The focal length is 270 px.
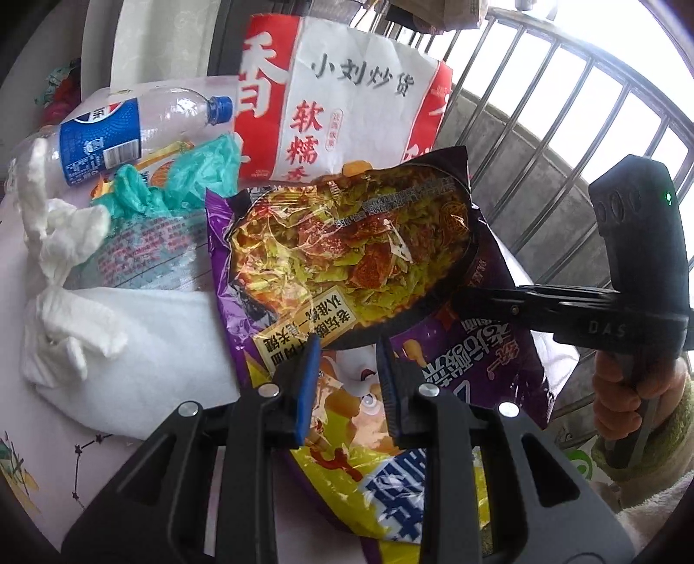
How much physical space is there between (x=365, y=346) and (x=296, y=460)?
0.065 metres

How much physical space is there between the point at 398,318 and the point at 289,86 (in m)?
0.158

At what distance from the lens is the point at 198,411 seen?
61 millimetres

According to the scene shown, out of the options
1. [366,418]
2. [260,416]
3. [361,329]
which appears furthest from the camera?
[361,329]

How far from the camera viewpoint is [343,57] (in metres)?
0.133

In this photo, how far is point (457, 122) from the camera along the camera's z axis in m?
1.049

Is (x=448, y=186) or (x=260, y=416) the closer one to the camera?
(x=260, y=416)

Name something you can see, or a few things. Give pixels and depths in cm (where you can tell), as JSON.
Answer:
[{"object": "metal railing", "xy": [564, 108]}, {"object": "purple instant-noodle bag", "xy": [348, 257], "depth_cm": 14.0}, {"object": "plastic bottle", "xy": [100, 135]}, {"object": "red-and-white paper bag", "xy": [348, 100], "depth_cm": 15.7}]

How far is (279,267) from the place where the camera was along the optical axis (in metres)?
0.122

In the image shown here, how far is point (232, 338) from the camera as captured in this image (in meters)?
0.100

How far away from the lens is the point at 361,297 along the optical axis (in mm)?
138

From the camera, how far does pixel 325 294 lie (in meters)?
0.131

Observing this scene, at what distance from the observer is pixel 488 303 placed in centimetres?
13.0

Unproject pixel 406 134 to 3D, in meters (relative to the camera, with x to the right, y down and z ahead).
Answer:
(0.049, -0.118, 0.194)

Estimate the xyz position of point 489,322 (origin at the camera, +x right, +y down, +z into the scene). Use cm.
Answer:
(8.1, 2.5, 13.5)

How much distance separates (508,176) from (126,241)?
116.4 centimetres

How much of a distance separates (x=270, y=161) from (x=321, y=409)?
15.9 cm

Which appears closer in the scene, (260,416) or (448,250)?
(260,416)
